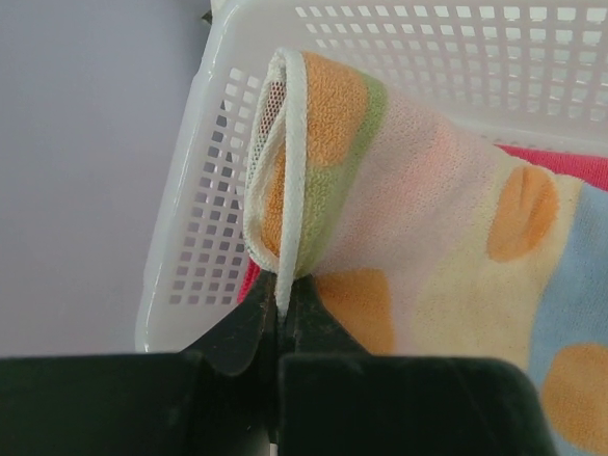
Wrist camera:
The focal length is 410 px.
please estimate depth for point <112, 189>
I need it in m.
0.306 meters.
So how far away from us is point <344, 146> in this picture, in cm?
11.3 centimeters.
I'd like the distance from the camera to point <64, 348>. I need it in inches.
9.9 inches.
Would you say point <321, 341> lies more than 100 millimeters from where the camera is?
No.
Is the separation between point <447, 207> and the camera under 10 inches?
Yes.
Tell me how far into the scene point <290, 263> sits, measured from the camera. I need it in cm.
11.0 centimeters.
